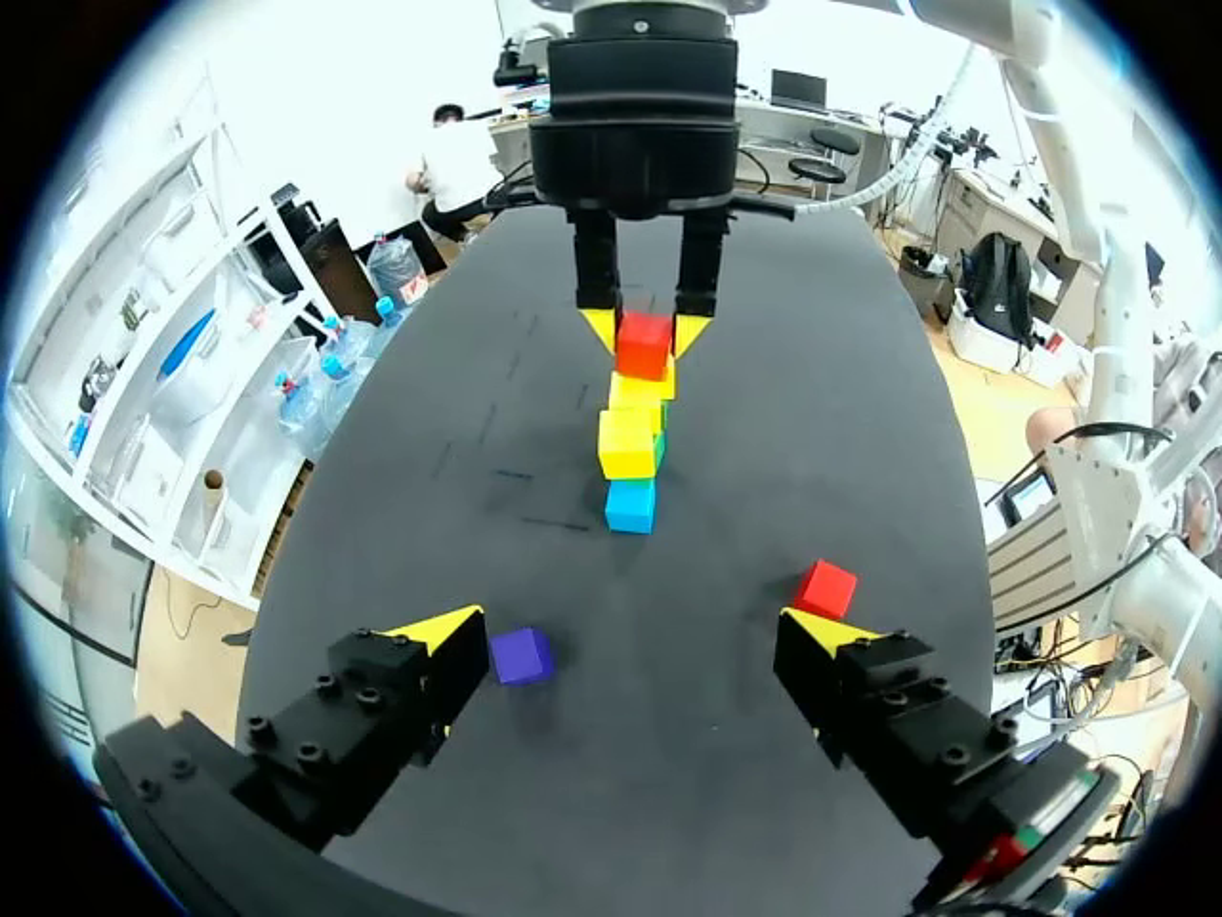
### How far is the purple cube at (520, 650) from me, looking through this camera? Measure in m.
0.224 meters

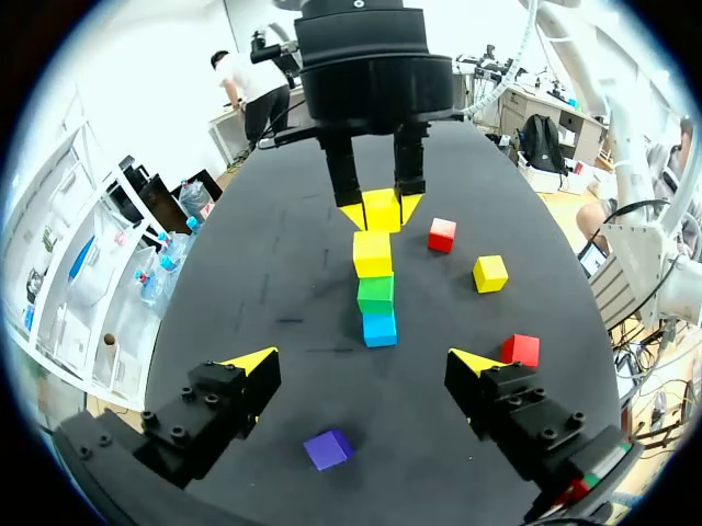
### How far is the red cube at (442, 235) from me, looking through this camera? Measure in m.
0.260 meters

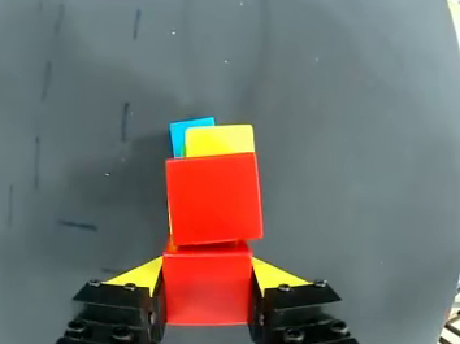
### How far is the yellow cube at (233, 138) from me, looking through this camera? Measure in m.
0.120 meters

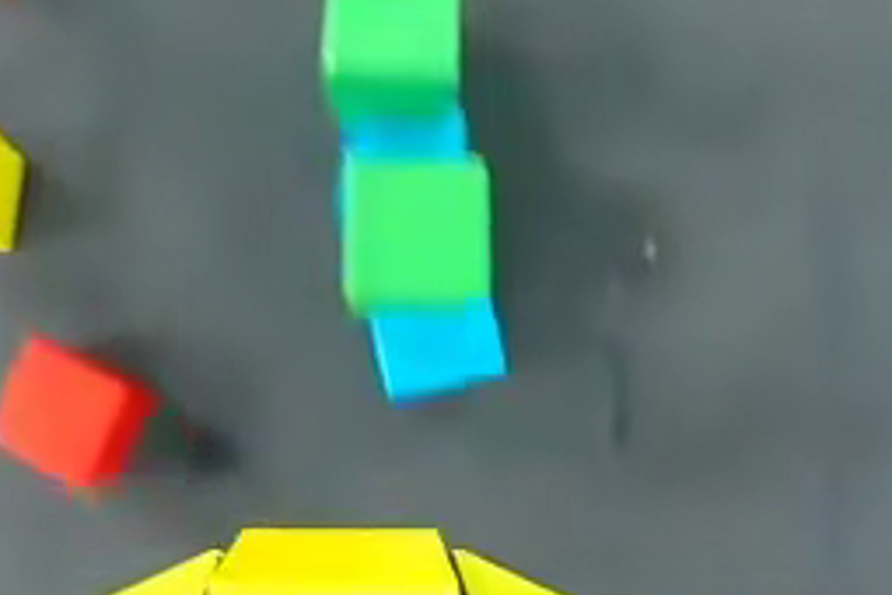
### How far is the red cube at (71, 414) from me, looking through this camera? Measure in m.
0.173 meters

